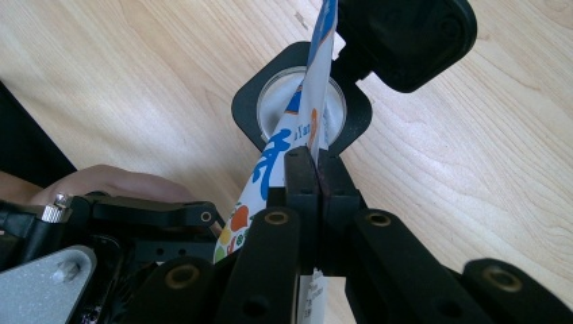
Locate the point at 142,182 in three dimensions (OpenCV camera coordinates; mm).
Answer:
(-90, 13, 184)

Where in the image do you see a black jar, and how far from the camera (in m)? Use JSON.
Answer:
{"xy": [269, 100], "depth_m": 0.194}

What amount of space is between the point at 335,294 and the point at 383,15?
0.741ft

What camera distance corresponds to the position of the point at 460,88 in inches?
10.42

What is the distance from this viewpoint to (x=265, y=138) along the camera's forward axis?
0.19 meters

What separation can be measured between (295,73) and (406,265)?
15.8 cm

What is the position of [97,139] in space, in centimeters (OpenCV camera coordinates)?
(-17.6, -2.1, 27.3)

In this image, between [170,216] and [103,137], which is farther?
[103,137]

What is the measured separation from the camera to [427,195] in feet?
0.86

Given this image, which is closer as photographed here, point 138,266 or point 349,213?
point 349,213

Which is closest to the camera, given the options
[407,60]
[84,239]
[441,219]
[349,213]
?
[349,213]

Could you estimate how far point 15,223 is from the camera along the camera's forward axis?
10.6cm

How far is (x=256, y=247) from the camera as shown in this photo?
0.208ft

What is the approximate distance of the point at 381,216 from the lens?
7.6 cm

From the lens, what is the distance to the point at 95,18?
0.907 feet

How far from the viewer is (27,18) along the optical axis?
278mm

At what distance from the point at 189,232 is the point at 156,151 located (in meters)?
0.15

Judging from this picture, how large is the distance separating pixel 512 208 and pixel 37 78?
17.94 inches
